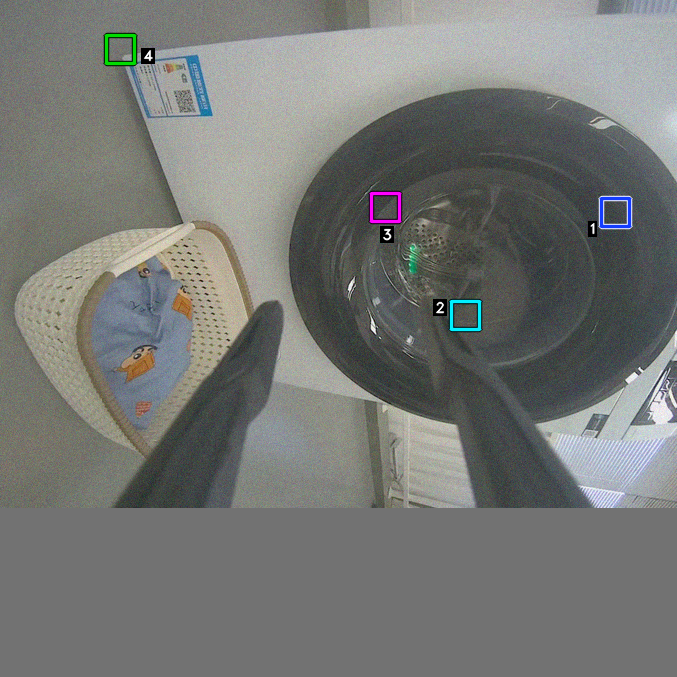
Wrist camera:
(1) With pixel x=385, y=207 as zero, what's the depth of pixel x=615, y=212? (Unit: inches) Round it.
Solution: I'd say -4 inches.
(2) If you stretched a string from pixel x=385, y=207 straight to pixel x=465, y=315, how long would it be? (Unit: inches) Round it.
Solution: That's roughly 9 inches.
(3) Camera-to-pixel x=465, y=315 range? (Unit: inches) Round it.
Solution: Close to 20 inches.
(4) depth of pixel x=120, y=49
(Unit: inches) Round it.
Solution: 17 inches or so.
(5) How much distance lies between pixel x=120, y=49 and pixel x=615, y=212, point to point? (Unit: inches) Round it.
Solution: Close to 23 inches.
